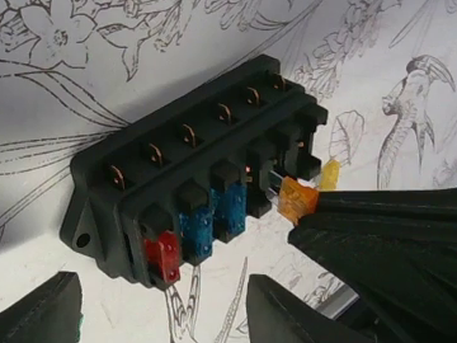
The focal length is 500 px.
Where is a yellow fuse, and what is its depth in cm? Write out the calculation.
Position in the image: (297, 198)
Opposite edges: (279, 194), (313, 211)
Span in the image = √((313 − 279)² + (211 − 194)²) = 38 px
True span ≈ 1.2 cm
Depth = focal length × true span / span in the image = 500 × 1.2 / 38 = 15.8 cm
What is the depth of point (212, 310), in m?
0.27
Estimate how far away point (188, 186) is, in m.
0.16
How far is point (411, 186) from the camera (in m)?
0.41
